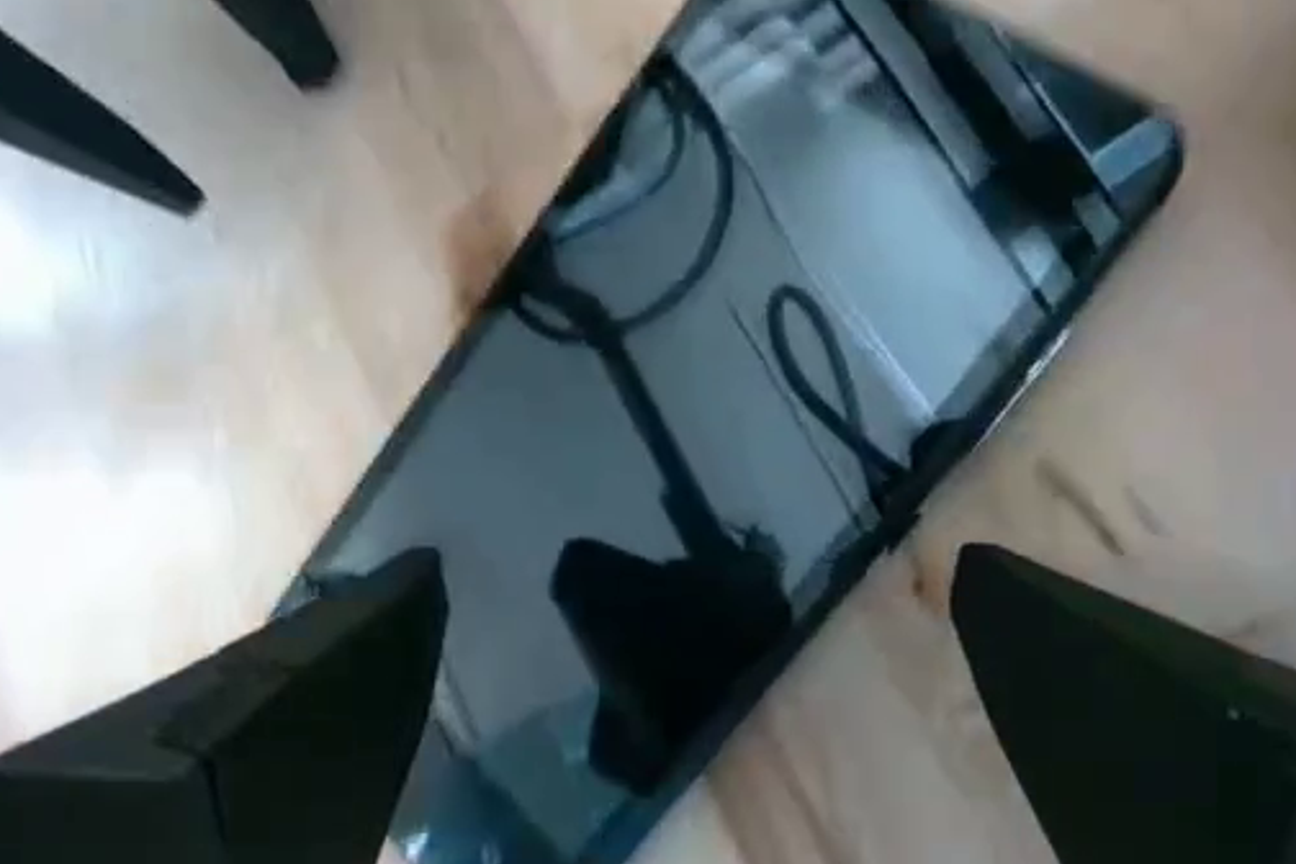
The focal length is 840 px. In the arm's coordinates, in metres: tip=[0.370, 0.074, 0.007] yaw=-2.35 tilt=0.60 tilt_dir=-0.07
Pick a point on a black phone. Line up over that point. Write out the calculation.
Black phone: pixel (716, 420)
Going straight down, the gripper lands at: (740, 581)
Gap right in the image: about -0.003 m
Gap up in the image: about 0.022 m
Image right, in the arm's axes = (cos(yaw), sin(yaw)) = (cos(-2.35), sin(-2.35)) = (-0.703, -0.711)
Image up, in the arm's axes = (-sin(yaw), cos(yaw)) = (0.711, -0.703)
Move = gap right * image right + gap up * image up = -0.003 * (-0.703, -0.711) + 0.022 * (0.711, -0.703) = (0.018, -0.013) m
New position = tip + move = (0.370, 0.074) + (0.018, -0.013) = (0.388, 0.061) m
Length of the move = sqrt(0.018^2 + (-0.013)^2) = 0.022 m
Lined up before moving (within 0.02 m)? 0.022 >= 0.02, so no
